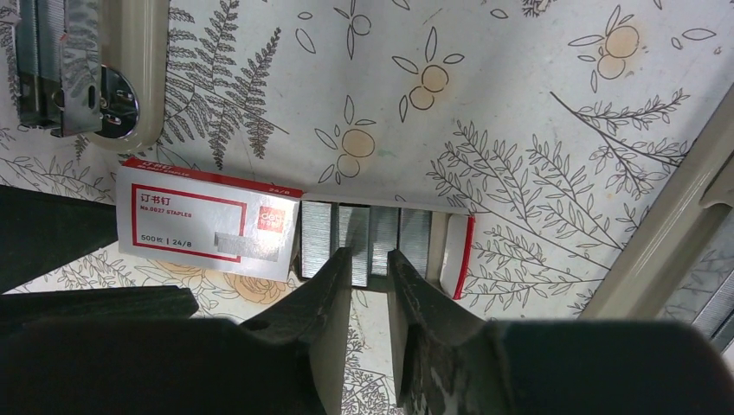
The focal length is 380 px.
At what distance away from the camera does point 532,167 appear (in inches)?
5.49

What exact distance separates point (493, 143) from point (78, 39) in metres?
0.144

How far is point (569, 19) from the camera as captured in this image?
0.394ft

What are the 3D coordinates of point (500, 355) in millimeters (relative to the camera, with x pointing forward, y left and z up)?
(33, -11, -13)

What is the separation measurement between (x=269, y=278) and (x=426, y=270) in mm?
66

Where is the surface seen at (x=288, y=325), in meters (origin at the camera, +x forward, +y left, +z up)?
(0.074, 0.016, -0.023)

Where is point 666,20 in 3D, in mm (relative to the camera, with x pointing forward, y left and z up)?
(117, -93, 60)

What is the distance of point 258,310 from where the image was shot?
18.3cm

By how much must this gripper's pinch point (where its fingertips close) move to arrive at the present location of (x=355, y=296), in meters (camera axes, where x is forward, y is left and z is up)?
(0.023, 0.006, -0.020)

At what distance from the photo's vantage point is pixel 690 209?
0.129m

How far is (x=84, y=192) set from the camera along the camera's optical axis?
0.559 ft

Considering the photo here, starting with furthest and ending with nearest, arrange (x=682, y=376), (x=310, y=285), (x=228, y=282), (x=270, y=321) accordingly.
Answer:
(x=228, y=282) > (x=310, y=285) > (x=270, y=321) > (x=682, y=376)

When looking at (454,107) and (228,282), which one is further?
(228,282)

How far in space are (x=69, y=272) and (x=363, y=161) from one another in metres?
0.166

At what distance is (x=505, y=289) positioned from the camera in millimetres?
160

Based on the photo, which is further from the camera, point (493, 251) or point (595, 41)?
point (493, 251)

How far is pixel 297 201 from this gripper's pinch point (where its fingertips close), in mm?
36

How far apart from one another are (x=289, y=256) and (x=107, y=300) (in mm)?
63

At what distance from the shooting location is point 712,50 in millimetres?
118

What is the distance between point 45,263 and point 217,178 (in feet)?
0.263

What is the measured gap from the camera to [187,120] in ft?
0.495

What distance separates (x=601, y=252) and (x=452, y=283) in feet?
0.197

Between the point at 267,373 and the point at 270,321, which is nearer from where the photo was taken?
the point at 267,373

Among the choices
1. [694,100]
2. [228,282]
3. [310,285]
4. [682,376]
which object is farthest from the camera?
[228,282]

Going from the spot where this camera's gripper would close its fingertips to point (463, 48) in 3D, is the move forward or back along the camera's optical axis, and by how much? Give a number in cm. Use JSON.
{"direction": "back", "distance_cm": 2.2}

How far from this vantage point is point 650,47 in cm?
12.0

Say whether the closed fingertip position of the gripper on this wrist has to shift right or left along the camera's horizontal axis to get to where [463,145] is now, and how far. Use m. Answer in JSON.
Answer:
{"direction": "right", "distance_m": 0.036}
